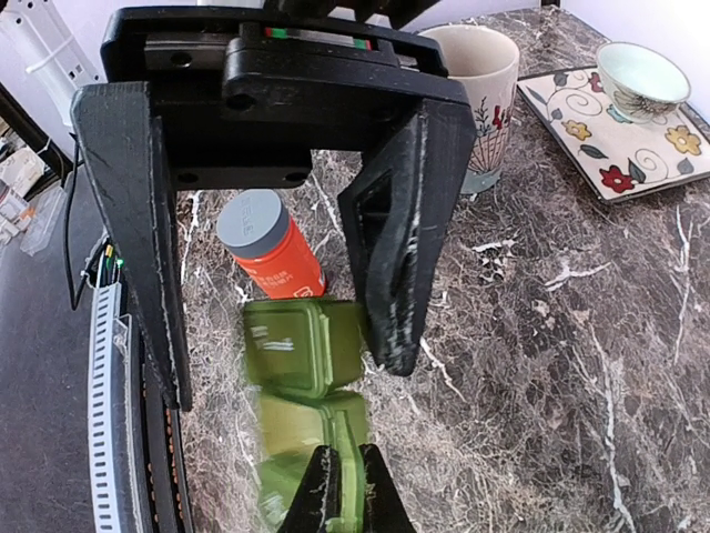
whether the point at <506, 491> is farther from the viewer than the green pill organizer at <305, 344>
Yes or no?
Yes.
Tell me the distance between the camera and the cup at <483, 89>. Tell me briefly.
It's about 23.9 cm away.
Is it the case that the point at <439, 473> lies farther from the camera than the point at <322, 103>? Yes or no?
Yes.
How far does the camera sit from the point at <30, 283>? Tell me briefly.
Around 46.4 cm.
